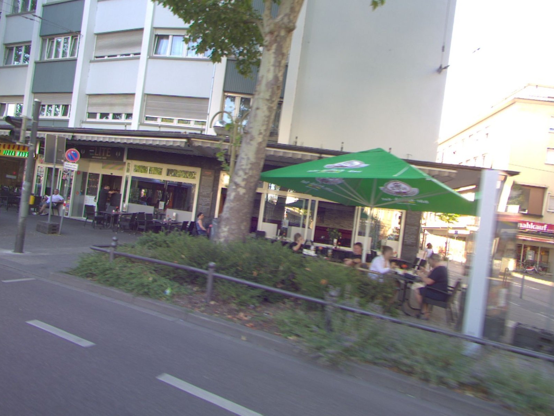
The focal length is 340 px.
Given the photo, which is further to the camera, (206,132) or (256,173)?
(206,132)

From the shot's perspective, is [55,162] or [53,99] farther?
[53,99]

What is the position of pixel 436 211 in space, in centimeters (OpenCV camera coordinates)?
(404, 9, 867)

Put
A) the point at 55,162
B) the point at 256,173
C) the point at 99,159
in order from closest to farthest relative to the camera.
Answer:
the point at 256,173
the point at 55,162
the point at 99,159

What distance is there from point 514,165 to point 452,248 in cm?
1265

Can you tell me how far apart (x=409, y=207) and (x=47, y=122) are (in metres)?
17.0

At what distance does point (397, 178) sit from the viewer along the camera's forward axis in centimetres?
527

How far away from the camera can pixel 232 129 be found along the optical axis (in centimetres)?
736

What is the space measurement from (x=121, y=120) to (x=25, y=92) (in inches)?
193

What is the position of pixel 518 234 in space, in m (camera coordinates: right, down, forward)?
(3.72, 0.40, 5.28)

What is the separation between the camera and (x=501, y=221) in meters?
4.55

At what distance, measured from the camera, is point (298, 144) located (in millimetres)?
13142

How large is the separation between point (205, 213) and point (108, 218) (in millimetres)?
4208

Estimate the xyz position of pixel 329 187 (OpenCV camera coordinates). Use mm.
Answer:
(1397, -514, 9094)

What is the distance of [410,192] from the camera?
8.55 meters

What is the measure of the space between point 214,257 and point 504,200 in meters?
4.43

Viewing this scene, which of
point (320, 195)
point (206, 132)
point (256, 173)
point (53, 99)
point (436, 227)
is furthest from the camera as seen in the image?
point (436, 227)

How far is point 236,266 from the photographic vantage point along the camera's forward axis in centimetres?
571

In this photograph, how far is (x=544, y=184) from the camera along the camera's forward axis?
3265 centimetres

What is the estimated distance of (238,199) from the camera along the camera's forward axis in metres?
7.07

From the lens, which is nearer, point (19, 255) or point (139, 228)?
point (19, 255)

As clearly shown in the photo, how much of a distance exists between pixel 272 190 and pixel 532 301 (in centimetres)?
1088

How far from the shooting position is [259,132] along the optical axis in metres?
7.18
